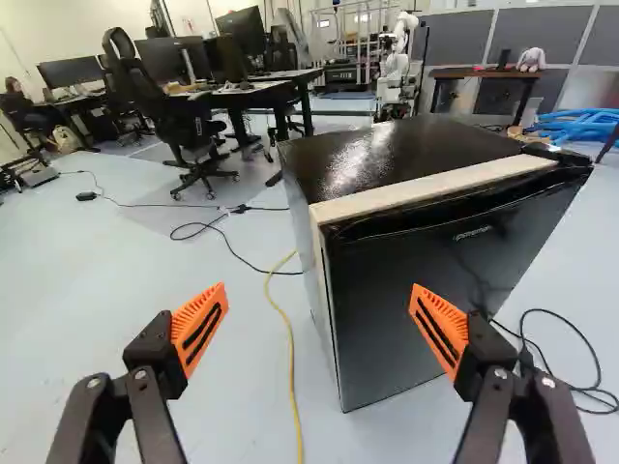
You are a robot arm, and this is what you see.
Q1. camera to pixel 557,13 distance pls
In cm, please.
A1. ~204.5 cm.

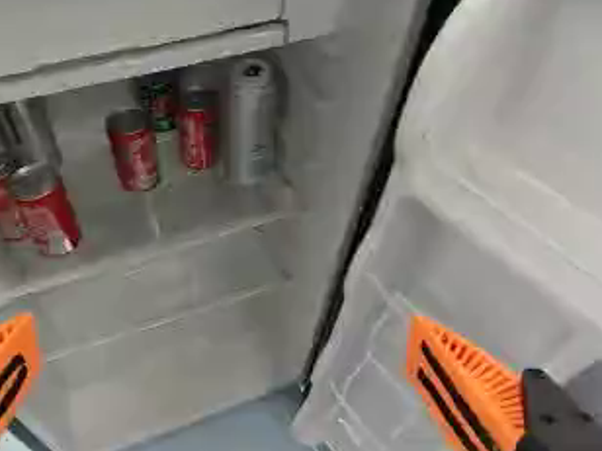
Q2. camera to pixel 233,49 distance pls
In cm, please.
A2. ~40.4 cm.

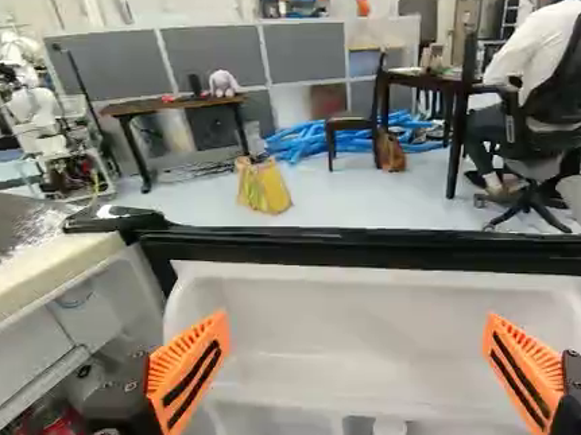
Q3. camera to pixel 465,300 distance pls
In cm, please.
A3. ~27.1 cm.

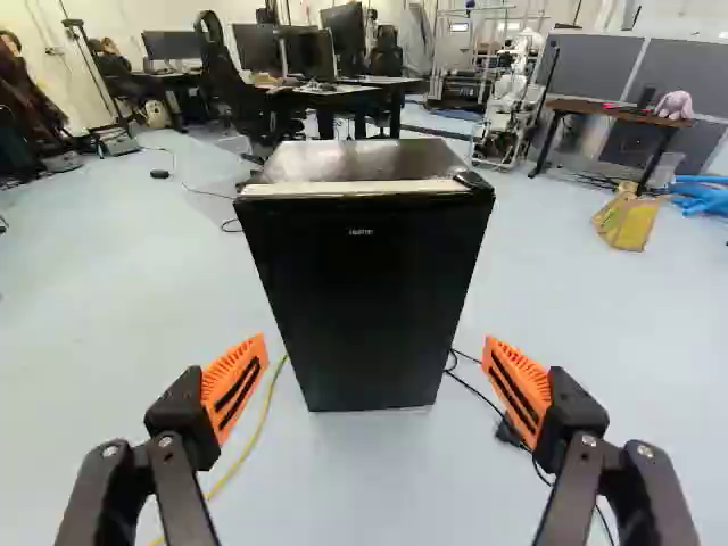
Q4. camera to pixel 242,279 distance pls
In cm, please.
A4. ~152.3 cm.

